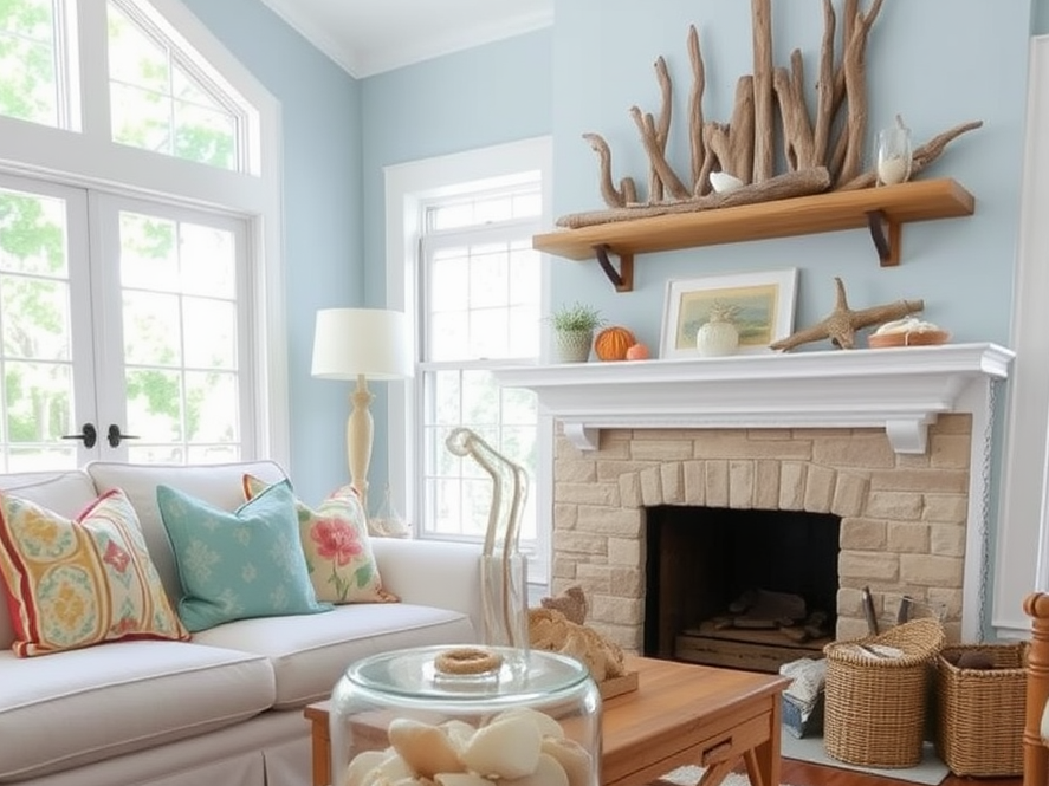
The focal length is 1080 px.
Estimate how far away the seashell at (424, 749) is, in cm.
76.4
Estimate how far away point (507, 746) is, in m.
0.74
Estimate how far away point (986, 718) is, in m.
3.12
